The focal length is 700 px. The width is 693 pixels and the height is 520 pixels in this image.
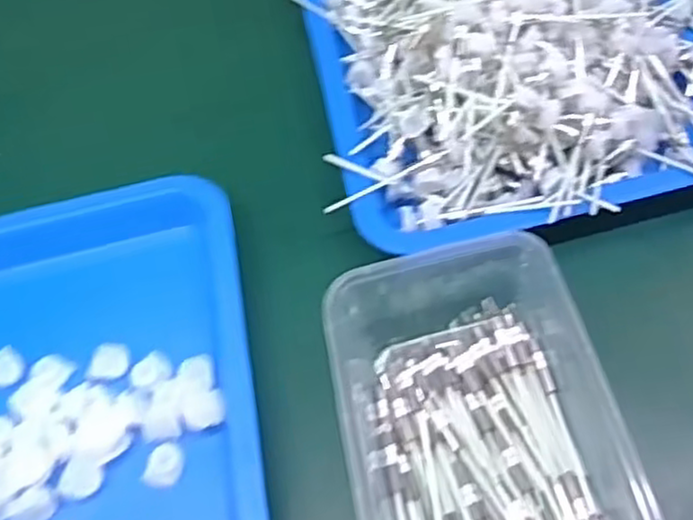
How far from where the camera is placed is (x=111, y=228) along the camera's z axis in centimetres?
44.2

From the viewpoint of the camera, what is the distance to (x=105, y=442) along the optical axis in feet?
1.28

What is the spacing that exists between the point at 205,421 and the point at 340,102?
0.21 meters

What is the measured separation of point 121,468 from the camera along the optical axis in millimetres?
389

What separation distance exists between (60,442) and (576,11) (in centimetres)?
36.2

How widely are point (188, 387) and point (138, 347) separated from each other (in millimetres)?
40

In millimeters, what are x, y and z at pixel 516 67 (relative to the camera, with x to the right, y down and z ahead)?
(103, -116, 401)

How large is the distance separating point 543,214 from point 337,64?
19.3 centimetres

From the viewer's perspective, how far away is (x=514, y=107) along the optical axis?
1.228 feet

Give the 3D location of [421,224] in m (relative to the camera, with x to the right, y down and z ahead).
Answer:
(0.045, -0.023, 0.408)

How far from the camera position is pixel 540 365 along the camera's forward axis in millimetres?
363

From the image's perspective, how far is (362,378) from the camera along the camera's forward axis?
0.38 m

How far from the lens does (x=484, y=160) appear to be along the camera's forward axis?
1.330 ft

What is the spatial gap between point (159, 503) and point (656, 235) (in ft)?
1.02

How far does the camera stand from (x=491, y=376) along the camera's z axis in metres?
0.37

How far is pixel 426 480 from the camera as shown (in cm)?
34.9

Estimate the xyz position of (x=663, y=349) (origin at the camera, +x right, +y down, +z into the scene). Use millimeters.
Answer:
(184, 50, 399)
